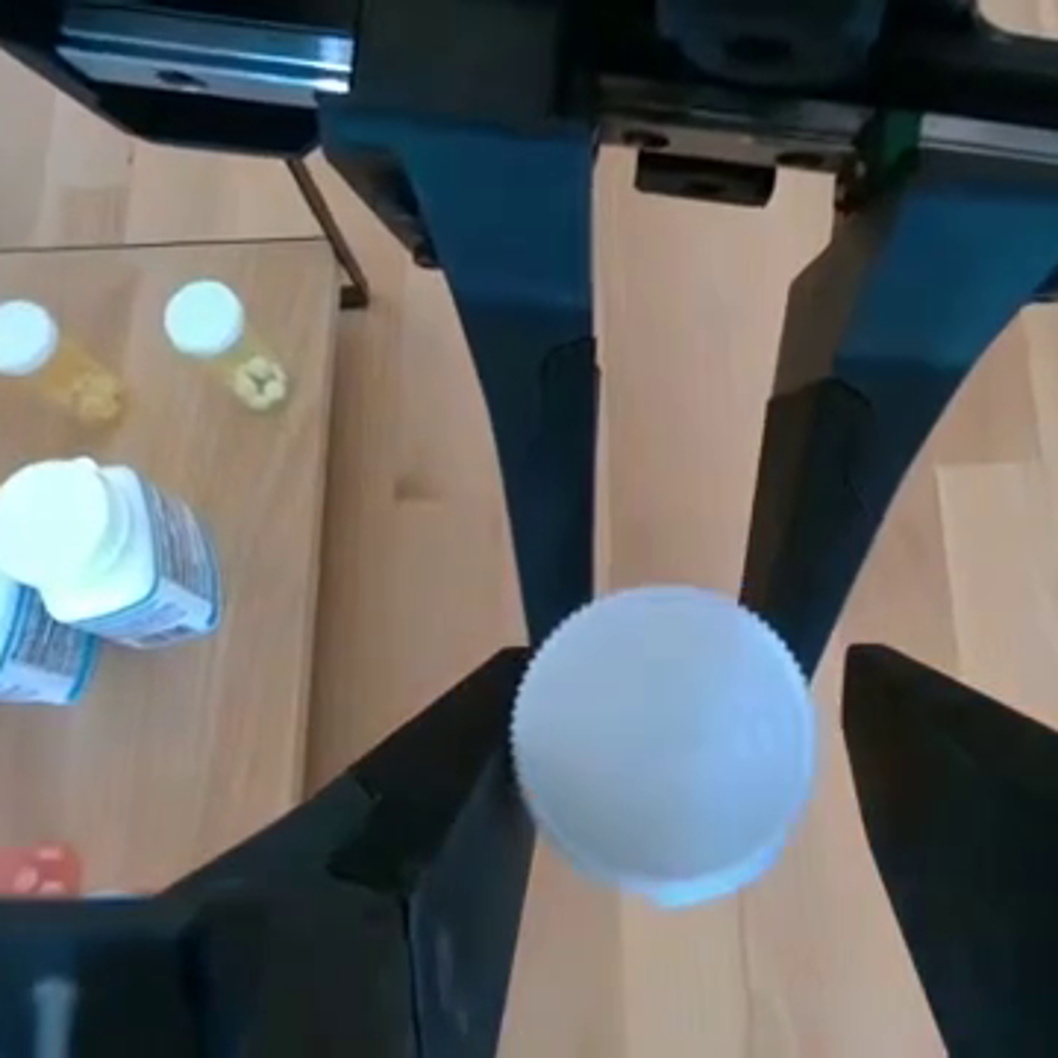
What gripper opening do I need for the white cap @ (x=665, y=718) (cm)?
I'd estimate 2.7 centimeters.
